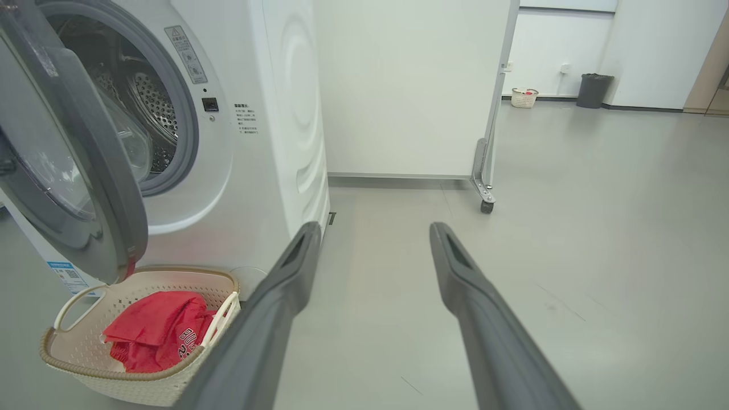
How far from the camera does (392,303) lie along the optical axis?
656 millimetres

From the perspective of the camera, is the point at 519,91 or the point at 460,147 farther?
the point at 519,91

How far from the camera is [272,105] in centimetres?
42.3

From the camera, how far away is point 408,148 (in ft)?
3.422

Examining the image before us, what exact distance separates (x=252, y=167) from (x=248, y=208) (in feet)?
0.262

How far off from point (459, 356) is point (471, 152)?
29.95 inches

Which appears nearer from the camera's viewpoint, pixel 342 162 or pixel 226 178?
pixel 226 178

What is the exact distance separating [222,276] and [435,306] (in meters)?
0.458

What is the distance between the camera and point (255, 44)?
0.364 m

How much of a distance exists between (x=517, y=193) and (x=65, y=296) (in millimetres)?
1461

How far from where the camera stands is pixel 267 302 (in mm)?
75

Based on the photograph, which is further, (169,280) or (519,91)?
(519,91)

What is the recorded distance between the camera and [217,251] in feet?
1.793

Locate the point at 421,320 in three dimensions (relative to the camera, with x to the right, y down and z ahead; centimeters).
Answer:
(12.5, 20.3, 61.4)

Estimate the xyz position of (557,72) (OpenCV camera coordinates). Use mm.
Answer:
(2024, -1639, 2848)

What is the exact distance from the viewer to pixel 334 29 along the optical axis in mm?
842

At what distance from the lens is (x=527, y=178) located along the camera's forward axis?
1214 millimetres

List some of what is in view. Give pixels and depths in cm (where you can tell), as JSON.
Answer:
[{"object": "small white basket", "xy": [524, 97], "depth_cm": 263.7}, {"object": "dark bin", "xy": [593, 89], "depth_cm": 250.3}, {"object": "washing machine", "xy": [268, 143], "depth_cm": 43.4}, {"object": "door", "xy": [74, 170]}, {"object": "wheeled partition panel", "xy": [484, 200], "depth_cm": 95.9}]
